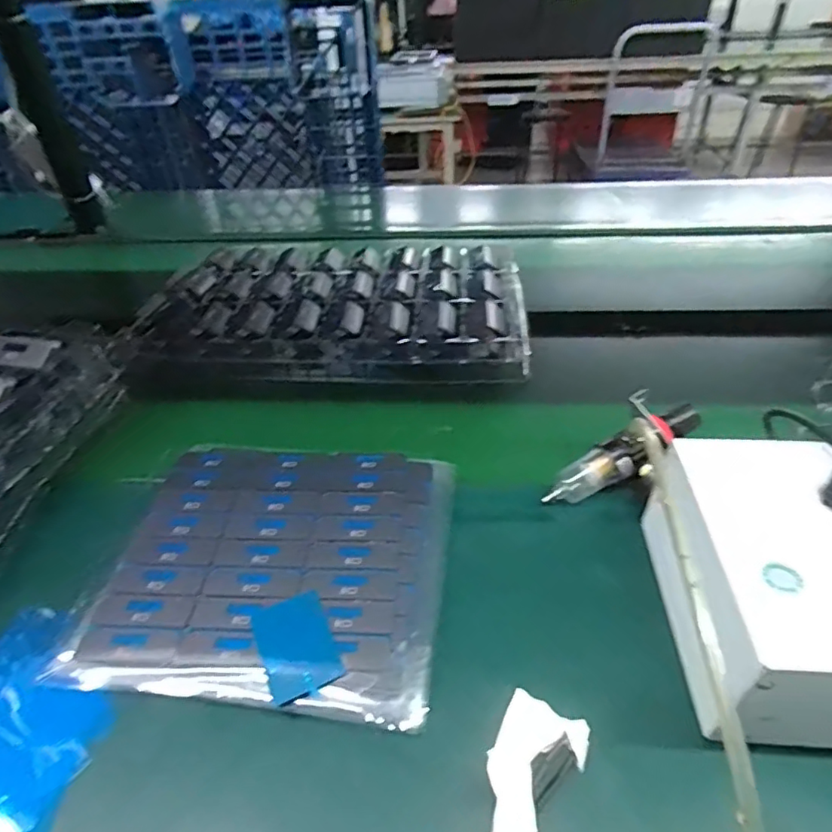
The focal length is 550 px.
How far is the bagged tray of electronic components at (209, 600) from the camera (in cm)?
44.5
